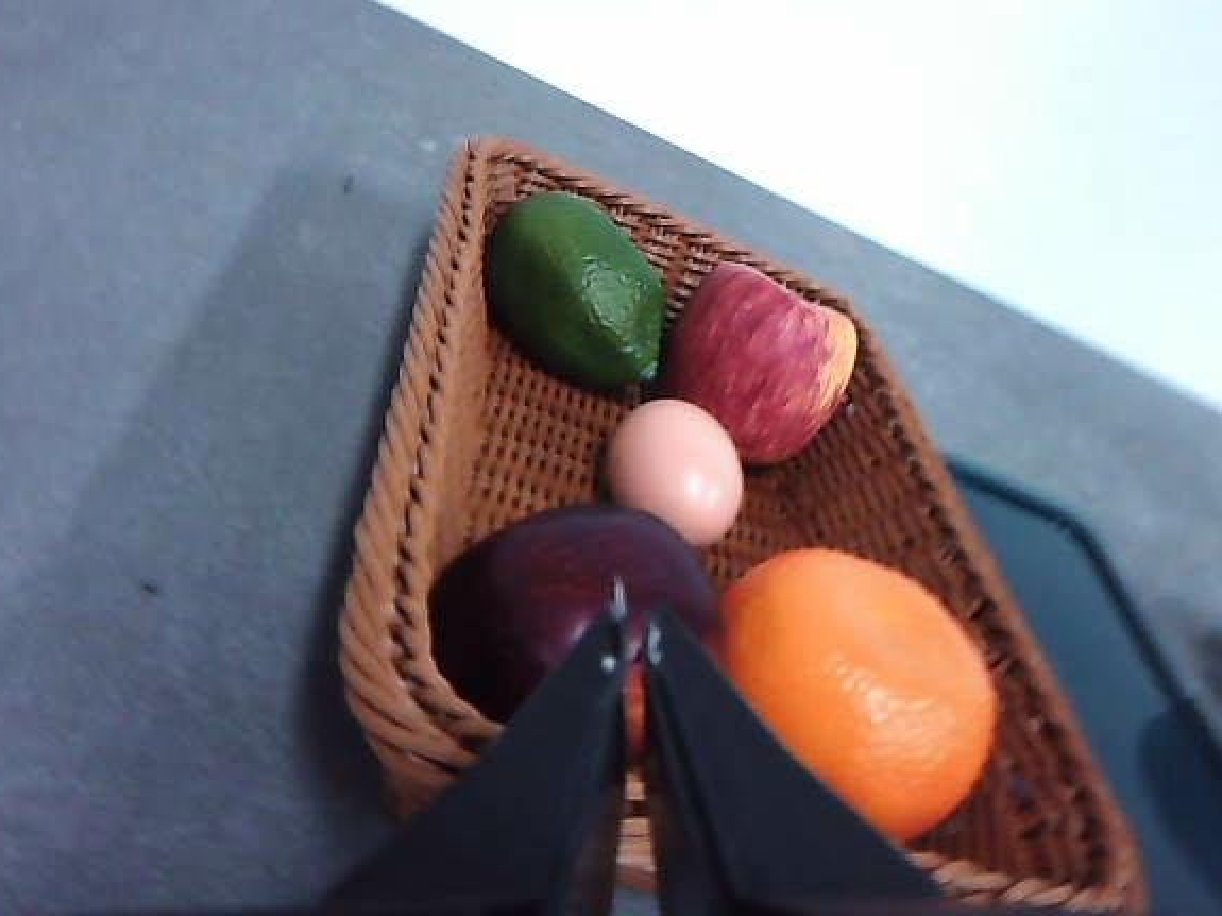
Operator: The green avocado @ 574,290: how wide in centimeters? Digits only.
Robot: 8.1
Operator: Given the red-yellow apple @ 759,358 and the pink egg @ 674,468, return the one farther from the camera.
Robot: red-yellow apple
Operator: How far is the dark purple fruit @ 553,598 from me, looking through this camera in centimeters? Digits only.
Robot: 20.1
